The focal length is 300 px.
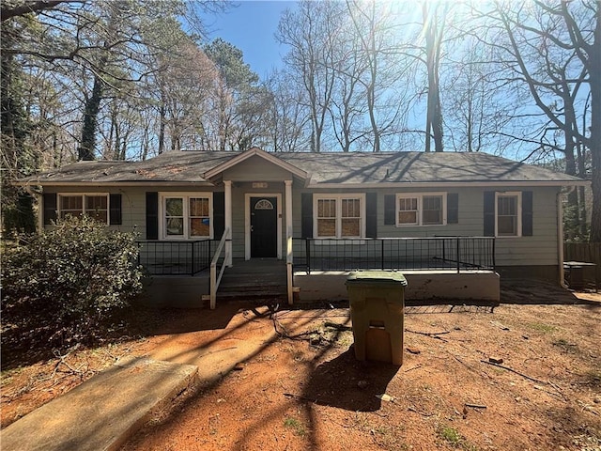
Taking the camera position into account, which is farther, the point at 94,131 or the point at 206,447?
the point at 94,131

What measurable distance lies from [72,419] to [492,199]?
421 inches

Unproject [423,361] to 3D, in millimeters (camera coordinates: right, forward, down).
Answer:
(1607, 3908, 1779)

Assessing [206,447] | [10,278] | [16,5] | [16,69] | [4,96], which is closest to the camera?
[206,447]

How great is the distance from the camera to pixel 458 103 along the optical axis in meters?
21.5

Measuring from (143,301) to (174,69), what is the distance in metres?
7.14

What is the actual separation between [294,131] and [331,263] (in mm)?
17192

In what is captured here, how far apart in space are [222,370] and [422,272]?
521 cm

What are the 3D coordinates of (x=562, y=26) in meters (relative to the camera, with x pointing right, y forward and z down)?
(12.52, 14.22, -9.48)

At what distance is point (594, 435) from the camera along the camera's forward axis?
2.59 metres

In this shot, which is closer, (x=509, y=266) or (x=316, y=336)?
(x=316, y=336)

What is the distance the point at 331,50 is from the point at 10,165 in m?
20.0

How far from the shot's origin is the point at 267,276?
7418 millimetres

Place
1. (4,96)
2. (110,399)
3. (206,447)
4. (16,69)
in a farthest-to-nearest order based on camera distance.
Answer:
1. (4,96)
2. (16,69)
3. (110,399)
4. (206,447)

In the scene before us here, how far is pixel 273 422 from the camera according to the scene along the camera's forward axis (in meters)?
2.73

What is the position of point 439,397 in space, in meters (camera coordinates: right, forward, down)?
(1.45, 3.10, 1.79)

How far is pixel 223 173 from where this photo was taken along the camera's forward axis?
24.8 ft

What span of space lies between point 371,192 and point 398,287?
5791mm

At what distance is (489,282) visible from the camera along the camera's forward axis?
22.9ft

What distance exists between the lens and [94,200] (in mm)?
8977

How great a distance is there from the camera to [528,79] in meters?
16.2

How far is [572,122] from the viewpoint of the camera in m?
18.0

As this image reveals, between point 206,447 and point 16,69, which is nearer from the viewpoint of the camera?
point 206,447
